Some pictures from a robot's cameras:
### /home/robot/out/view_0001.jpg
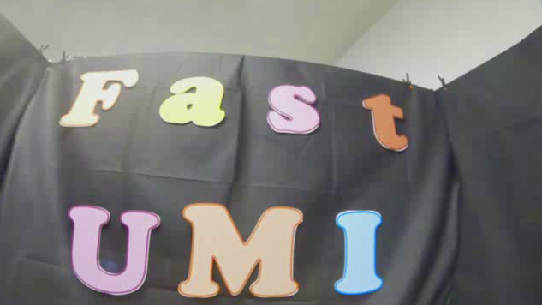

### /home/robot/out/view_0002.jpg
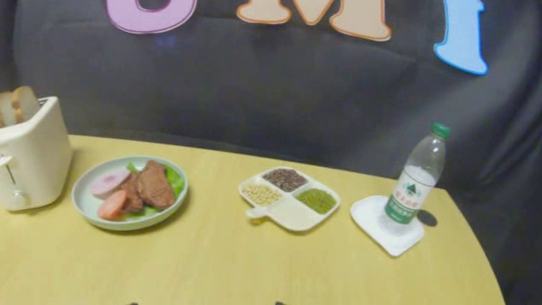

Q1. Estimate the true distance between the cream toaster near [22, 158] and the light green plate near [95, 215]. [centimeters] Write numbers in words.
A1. Seventeen centimetres.

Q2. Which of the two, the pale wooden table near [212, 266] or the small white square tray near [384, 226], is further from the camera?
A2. The small white square tray.

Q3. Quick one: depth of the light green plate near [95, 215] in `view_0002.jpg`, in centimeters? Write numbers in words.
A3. Thirty-seven centimetres.

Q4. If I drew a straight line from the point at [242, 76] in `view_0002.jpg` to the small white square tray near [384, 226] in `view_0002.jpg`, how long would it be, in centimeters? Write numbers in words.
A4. Forty-six centimetres.

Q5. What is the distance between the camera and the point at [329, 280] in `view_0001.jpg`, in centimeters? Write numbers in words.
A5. Seventy-three centimetres.

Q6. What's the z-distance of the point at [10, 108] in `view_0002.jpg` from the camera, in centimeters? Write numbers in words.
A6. Thirty-four centimetres.

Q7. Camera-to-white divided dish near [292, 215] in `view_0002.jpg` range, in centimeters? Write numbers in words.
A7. Forty-four centimetres.

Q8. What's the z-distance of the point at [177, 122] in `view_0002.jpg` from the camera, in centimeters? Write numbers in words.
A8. Sixty-nine centimetres.

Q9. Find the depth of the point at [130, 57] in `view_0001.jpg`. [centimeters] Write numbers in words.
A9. One hundred nine centimetres.

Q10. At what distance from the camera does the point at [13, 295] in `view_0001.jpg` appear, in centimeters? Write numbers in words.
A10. Forty-nine centimetres.

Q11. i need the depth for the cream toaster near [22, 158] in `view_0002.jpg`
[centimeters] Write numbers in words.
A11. Thirty-two centimetres.

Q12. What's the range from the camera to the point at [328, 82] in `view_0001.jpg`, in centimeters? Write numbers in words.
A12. One hundred sixteen centimetres.

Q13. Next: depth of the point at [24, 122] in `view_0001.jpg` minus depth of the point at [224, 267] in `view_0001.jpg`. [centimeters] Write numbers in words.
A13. Thirteen centimetres.

